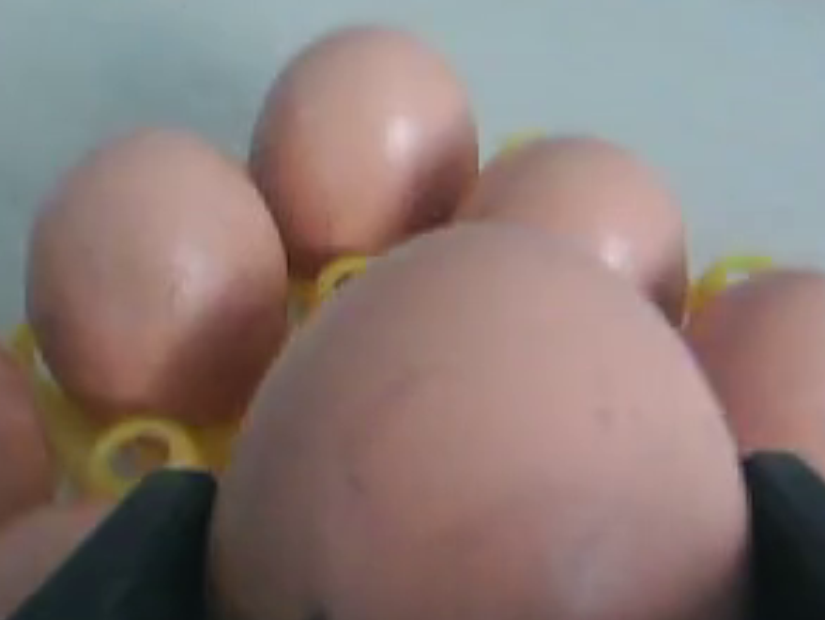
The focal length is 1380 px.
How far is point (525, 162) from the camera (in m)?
0.225
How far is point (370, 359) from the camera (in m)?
0.099
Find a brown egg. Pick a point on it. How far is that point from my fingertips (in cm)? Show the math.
Where the fingertips would meet: pixel (469, 567), depth ≈ 12.0 cm
Brown egg: pixel (477, 565), depth ≈ 9.0 cm
Forward = object depth - fingertip depth = 9.0 - 12.0 = -3.0 cm
Right of the fingertips ≈ 0.0 cm
Down from the fingertips ≈ -0.9 cm
Straight-line distance = sqrt(forward^2 + right^2 + down^2) = sqrt((-3.0)^2 + 0.0^2 + (-0.9)^2) = 3.1 cm
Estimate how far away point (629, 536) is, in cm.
9.3
